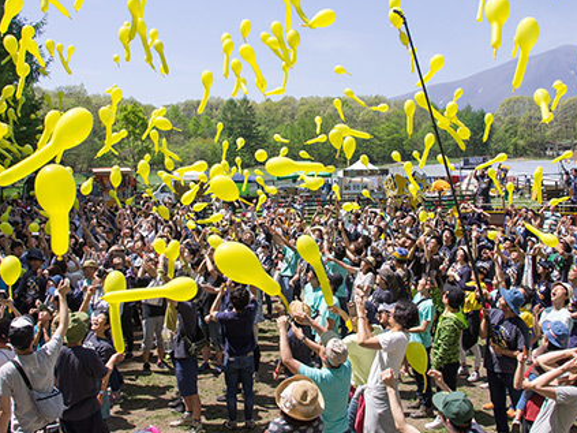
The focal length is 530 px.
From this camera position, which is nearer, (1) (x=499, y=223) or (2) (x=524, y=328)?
(2) (x=524, y=328)

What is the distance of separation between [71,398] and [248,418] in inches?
76.7

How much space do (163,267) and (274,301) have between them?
13.9 ft

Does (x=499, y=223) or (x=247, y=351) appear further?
(x=499, y=223)

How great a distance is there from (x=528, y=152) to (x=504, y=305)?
248 ft

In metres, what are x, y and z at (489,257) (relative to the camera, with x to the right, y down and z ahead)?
(2.80, 0.57, 7.47)

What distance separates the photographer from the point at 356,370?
4.42 m

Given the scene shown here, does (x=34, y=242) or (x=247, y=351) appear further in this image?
(x=34, y=242)

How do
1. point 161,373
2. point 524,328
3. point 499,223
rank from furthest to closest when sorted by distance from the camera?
point 499,223 → point 161,373 → point 524,328

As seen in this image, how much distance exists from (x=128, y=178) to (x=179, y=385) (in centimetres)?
2050

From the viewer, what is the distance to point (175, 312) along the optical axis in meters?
5.84

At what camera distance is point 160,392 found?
6.37m

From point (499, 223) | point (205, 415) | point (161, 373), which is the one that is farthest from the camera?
point (499, 223)

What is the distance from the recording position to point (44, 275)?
6.53 metres

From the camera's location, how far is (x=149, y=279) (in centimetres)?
680

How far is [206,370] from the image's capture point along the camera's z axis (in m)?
7.03

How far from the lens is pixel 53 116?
273 centimetres

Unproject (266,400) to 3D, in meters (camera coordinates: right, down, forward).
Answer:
(-0.25, 2.09, 6.12)

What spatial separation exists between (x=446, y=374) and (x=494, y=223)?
9.21 meters

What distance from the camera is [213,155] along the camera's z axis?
55329mm

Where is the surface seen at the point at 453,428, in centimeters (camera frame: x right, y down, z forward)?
(87, 112, 285)

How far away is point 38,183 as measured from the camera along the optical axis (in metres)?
2.19

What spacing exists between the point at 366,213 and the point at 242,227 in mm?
3564
